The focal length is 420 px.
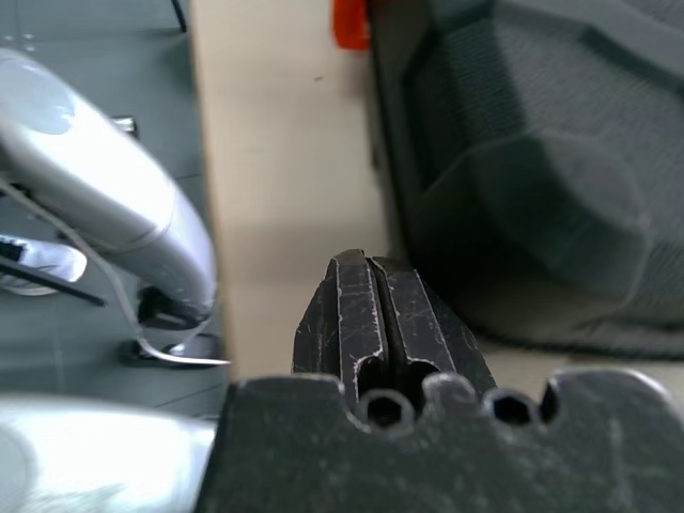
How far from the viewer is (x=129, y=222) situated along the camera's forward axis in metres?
0.36

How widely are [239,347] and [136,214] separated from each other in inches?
11.41

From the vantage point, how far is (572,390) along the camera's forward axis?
0.05 m

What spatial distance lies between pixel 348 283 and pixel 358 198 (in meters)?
0.07

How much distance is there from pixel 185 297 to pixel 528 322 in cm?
44.2

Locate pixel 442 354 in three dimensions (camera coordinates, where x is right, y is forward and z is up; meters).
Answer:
(0.015, 0.062, -0.015)

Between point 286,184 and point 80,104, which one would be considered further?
point 80,104

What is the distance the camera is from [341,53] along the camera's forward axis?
0.17m

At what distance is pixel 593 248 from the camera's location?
0.08m

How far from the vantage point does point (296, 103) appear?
0.16 meters

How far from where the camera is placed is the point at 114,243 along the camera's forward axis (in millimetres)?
366

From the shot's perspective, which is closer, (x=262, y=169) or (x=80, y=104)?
(x=262, y=169)

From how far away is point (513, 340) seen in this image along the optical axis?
0.11m

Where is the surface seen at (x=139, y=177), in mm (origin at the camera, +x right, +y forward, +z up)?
(-170, 360, 64)

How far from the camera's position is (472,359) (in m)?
0.06

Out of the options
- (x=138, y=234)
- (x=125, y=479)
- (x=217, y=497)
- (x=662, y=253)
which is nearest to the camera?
(x=217, y=497)

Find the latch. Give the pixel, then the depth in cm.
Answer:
(350, 21), 14.8 cm

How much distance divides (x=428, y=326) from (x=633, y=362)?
9.1 centimetres
